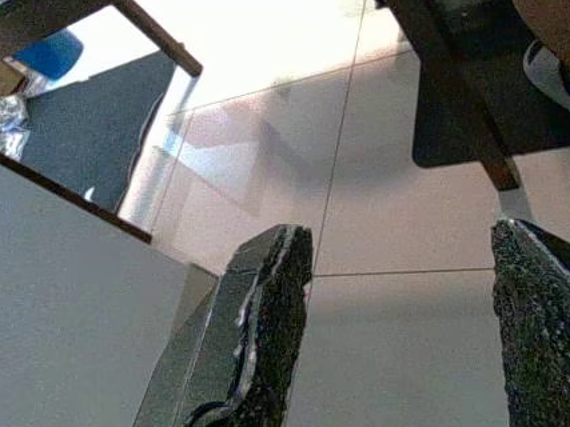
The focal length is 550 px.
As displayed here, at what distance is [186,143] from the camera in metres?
1.520

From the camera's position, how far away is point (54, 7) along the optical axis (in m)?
0.698

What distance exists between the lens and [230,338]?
7.5cm

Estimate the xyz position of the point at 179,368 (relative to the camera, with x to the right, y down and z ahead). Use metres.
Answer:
(-0.013, 0.020, 0.072)

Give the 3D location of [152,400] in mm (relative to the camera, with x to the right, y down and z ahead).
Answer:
(-16, 23, 70)

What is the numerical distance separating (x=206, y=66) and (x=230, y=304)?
5.465ft

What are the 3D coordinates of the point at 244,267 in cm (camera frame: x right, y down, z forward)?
(-0.6, 0.8, 9.0)

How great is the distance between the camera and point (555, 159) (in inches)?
32.79

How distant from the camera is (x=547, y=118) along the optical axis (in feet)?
2.866

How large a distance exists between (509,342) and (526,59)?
0.967 m

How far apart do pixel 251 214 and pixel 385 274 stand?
38.5cm

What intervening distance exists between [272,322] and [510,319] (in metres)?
0.046

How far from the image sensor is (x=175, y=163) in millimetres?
1503

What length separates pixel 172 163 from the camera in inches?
59.52

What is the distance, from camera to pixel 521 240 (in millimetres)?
94

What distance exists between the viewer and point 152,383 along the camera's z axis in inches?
2.89

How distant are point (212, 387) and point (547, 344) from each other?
48 mm

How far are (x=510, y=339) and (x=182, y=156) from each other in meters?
1.443
